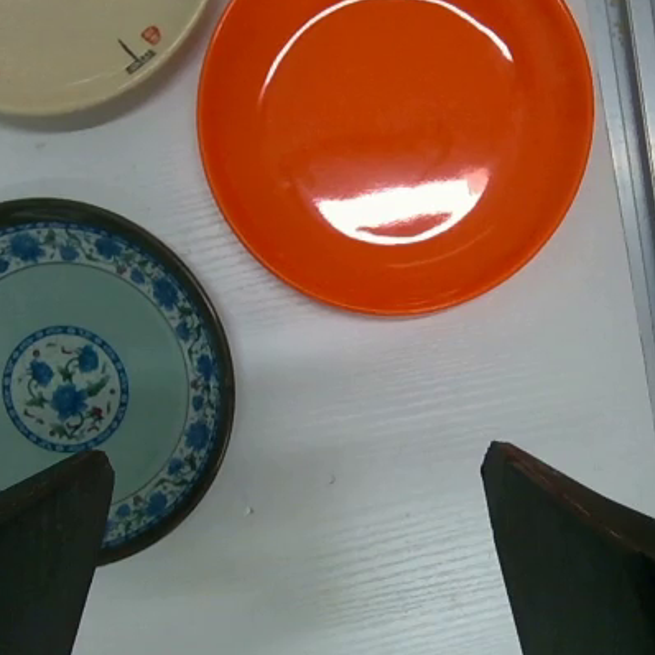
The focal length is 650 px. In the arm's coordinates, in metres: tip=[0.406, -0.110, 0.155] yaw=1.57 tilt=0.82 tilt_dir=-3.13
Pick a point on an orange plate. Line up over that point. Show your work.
Orange plate: pixel (397, 134)
Spot straight below the gripper: (312, 405)
Offset right in the picture ≈ 0.036 m
Offset up in the picture ≈ 0.110 m
Picture right, in the arm's axes = (cos(yaw), sin(yaw)) = (cos(1.57), sin(1.57)) = (0.001, 1.000)
Picture up, in the arm's axes = (-sin(yaw), cos(yaw)) = (-1.000, 0.001)
Move = offset right × picture right + offset up × picture up = 0.036 × (0.001, 1.000) + 0.110 × (-1.000, 0.001) = (-0.110, 0.036) m
Target = tip + move = (0.406, -0.110) + (-0.110, 0.036) = (0.296, -0.074) m
Length of the move = √((-0.110)² + 0.036²) = 0.116 m
Lined up already (within 0.02 m)? 0.116 ≥ 0.02, so no
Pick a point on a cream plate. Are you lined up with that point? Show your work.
Cream plate: pixel (38, 33)
Spot straight below the gripper: (312, 405)
Offset right in the picture ≈ -0.107 m
Offset up in the picture ≈ 0.151 m
Picture right, in the arm's axes = (cos(yaw), sin(yaw)) = (cos(1.57), sin(1.57)) = (0.001, 1.000)
Picture up, in the arm's axes = (-sin(yaw), cos(yaw)) = (-1.000, 0.001)
Move = offset right × picture right + offset up × picture up = -0.107 × (0.001, 1.000) + 0.151 × (-1.000, 0.001) = (-0.151, -0.107) m
Target = tip + move = (0.406, -0.110) + (-0.151, -0.107) = (0.255, -0.217) m
Length of the move = √((-0.151)² + (-0.107)²) = 0.185 m
Lined up (within 0.02 m)? 0.185 ≥ 0.02, so no
